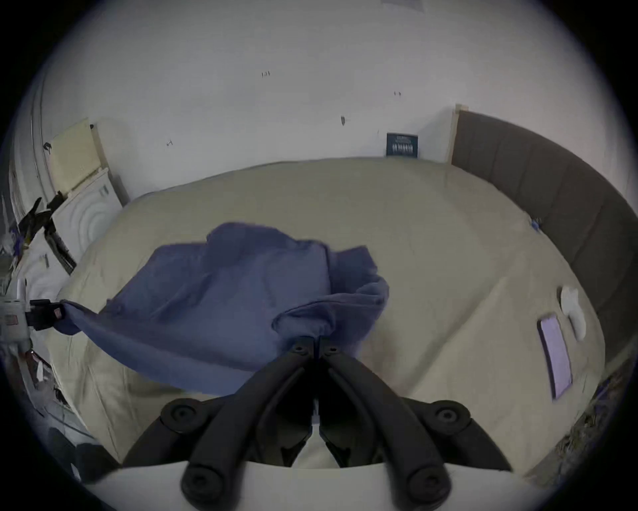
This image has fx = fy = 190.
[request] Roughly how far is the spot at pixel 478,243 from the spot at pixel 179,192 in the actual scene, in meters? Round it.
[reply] 1.11 m
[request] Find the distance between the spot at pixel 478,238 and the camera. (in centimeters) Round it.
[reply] 29 cm
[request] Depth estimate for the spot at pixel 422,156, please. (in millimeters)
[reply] 853 mm
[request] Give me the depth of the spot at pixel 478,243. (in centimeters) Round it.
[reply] 28 cm
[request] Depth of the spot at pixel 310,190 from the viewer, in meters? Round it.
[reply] 0.50 m
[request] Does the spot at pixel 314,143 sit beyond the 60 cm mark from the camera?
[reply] yes
